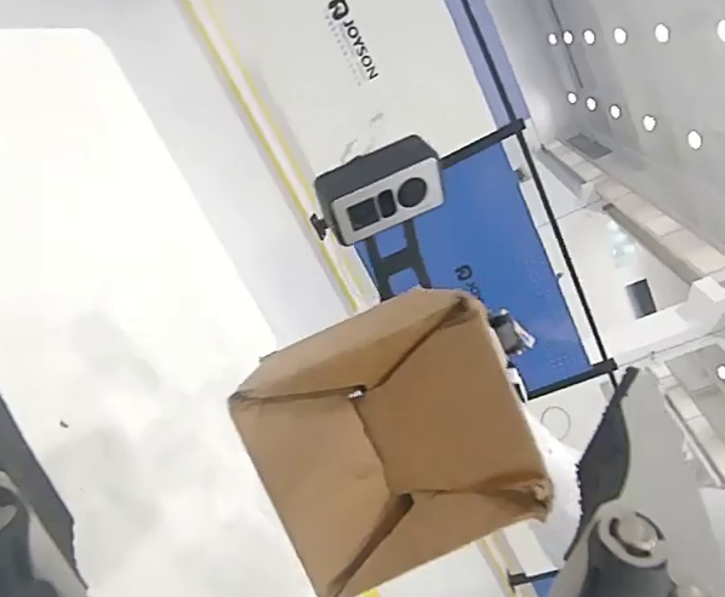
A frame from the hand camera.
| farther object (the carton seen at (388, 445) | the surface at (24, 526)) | The carton seen at (388, 445) |
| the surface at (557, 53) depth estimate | 7.87 m |
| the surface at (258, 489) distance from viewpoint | 0.54 m |
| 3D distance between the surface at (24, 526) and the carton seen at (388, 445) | 0.14 m |
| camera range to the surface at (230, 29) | 2.92 m |
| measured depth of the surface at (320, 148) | 3.09 m |
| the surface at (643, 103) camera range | 7.56 m |
